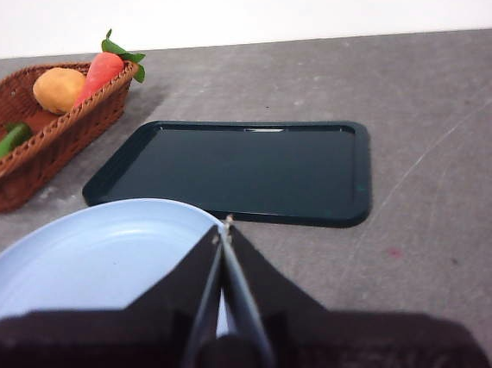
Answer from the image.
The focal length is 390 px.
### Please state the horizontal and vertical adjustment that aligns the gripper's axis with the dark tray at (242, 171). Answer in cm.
In the gripper frame, pointing the fingers straight at the dark tray at (242, 171) calls for a shift of 2.0 cm to the right and 7.5 cm down.

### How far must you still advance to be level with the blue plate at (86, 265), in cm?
About 14.1 cm along the axis.

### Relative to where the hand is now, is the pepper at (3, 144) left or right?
Left, that's it.

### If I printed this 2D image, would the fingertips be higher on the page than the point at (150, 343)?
Yes.

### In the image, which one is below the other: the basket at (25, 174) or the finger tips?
The finger tips appear below the basket at (25, 174) in the image.

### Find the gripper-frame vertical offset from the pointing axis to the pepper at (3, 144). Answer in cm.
The up/down offset of the pepper at (3, 144) from the tool axis, in the end effector's frame, is 6.1 cm down.

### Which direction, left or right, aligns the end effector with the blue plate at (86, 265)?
Left, that's it.

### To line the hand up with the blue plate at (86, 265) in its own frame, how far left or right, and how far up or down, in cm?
It's 10.6 cm to the left and 11.5 cm down in the gripper's frame.

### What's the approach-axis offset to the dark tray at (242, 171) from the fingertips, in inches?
Around 9.2 in to go.

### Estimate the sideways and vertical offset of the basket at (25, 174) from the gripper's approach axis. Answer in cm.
In the end effector's frame, pointing the fingers straight at the basket at (25, 174) calls for a shift of 18.5 cm to the left and 7.4 cm down.

